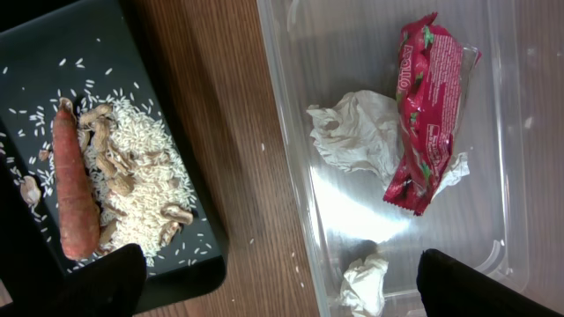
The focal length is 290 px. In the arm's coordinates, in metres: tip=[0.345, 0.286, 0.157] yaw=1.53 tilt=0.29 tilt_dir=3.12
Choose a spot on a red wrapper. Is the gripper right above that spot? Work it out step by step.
Red wrapper: at (437, 62)
Spot straight below the gripper: (283, 167)
Error right in the picture: about 0.104 m
Error up in the picture: about 0.084 m
Picture right, in the arm's axes = (cos(yaw), sin(yaw)) = (cos(1.53), sin(1.53)) = (0.041, 0.999)
Picture up, in the arm's axes = (-sin(yaw), cos(yaw)) = (-0.999, 0.041)
Move = error right * picture right + error up * picture up = 0.104 * (0.041, 0.999) + 0.084 * (-0.999, 0.041) = (-0.080, 0.107) m
Goal = tip + move = (0.345, 0.286) + (-0.080, 0.107) = (0.265, 0.393) m
Distance to move = sqrt((-0.080)^2 + 0.107^2) = 0.134 m
Lined up (within 0.02 m)? 0.134 >= 0.02, so no
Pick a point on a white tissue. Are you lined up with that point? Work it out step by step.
White tissue: at (361, 298)
Spot straight below the gripper: (283, 167)
Error right in the picture: about 0.067 m
Error up in the picture: about -0.105 m
Picture right, in the arm's axes = (cos(yaw), sin(yaw)) = (cos(1.53), sin(1.53)) = (0.041, 0.999)
Picture up, in the arm's axes = (-sin(yaw), cos(yaw)) = (-0.999, 0.041)
Move = error right * picture right + error up * picture up = 0.067 * (0.041, 0.999) + (-0.105) * (-0.999, 0.041) = (0.108, 0.063) m
Goal = tip + move = (0.345, 0.286) + (0.108, 0.063) = (0.453, 0.349) m
Distance to move = sqrt(0.108^2 + 0.063^2) = 0.125 m
Lined up (within 0.02 m)? 0.125 >= 0.02, so no
